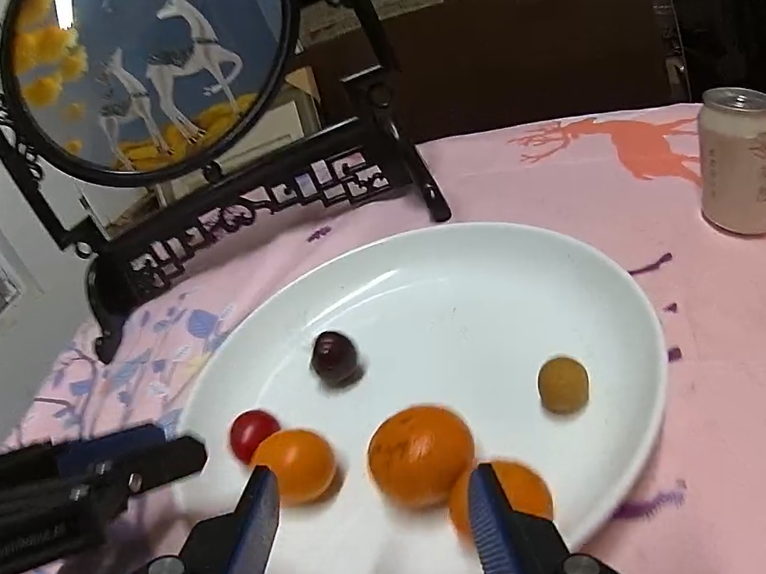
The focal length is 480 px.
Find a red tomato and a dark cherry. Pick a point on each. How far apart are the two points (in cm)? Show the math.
Red tomato: pixel (253, 433), depth ≈ 23.7 cm
Dark cherry: pixel (335, 358), depth ≈ 26.6 cm
Gap in the image plane ≈ 5.5 cm
Depth gap = 26.6 - 23.7 = 2.9 cm
Distance = √(gap in the image plane² + depth gap²) = √(5.5² + 2.9²) = 6.2 cm
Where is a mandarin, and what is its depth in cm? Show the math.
Pixel: (421, 455)
Opposite edges: (367, 462), (475, 455)
Size in the image = √((475 - 367)² + (462 - 455)²) = 108 px
Actual size ≈ 4.4 cm
Depth = focal length × actual size / size in the image = 480 × 4.4 / 108 = 19.6 cm
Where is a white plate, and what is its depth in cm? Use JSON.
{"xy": [462, 283], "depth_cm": 30.1}
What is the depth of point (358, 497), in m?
0.219
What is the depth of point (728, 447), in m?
0.165
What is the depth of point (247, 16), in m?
0.337
